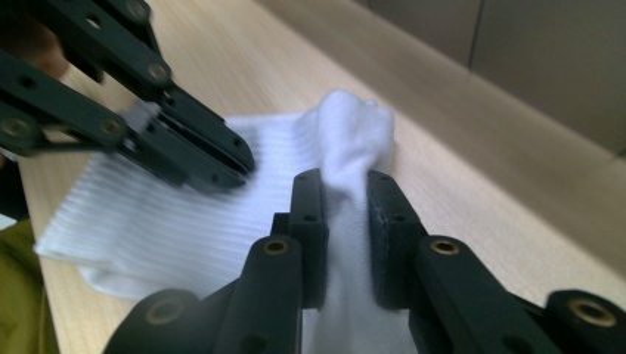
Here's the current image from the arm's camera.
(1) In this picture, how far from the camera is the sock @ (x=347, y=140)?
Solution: 0.096 meters
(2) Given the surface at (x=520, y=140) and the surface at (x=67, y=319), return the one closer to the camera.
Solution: the surface at (x=520, y=140)
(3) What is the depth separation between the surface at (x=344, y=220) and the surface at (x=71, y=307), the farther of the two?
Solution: 0.057 meters
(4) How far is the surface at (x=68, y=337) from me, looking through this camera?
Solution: 0.138 meters
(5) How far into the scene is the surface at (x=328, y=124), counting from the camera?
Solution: 0.098 meters
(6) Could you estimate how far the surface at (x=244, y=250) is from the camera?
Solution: 0.118 meters
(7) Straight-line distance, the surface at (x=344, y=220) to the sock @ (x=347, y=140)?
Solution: 0.024 meters
